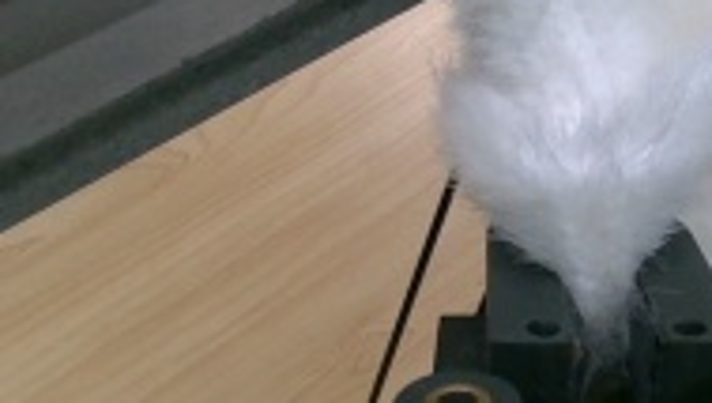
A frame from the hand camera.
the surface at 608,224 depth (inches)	3.4
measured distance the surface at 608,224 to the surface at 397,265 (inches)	11.8
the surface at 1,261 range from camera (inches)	16.9
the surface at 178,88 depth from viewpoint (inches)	56.8
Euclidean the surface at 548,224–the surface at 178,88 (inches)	55.2
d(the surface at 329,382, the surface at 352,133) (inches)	6.0
